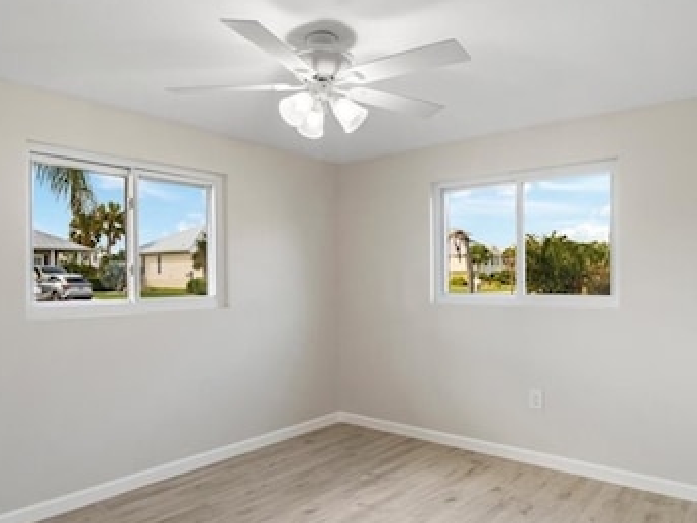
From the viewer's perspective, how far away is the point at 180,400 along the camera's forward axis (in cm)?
353

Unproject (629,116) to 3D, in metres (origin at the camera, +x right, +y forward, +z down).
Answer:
(1.69, 3.38, -0.86)

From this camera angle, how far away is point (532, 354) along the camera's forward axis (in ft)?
12.1

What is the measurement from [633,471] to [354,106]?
2.71 metres

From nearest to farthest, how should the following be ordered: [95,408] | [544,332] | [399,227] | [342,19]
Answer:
[342,19] → [95,408] → [544,332] → [399,227]

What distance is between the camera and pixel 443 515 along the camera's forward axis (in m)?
2.87

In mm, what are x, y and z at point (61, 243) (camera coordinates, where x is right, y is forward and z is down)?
(-1636, 3115, -96)

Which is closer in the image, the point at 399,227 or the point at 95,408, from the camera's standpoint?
the point at 95,408

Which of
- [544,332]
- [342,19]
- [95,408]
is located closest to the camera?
[342,19]

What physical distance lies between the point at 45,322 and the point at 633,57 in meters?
3.24

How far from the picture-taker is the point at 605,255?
11.5 feet

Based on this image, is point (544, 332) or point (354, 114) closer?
point (354, 114)

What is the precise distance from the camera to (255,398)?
13.2ft

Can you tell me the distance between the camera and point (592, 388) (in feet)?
11.3

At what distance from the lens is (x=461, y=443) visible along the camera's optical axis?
4.02 metres

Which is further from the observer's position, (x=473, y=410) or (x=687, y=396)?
(x=473, y=410)

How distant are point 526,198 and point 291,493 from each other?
8.19ft

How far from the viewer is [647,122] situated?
3.31 metres

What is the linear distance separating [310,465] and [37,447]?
5.43 feet

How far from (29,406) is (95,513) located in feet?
2.24

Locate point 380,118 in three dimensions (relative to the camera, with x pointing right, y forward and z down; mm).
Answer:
(201, 3512, -893)

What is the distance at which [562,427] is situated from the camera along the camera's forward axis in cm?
355

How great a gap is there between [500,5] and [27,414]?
2.95 m
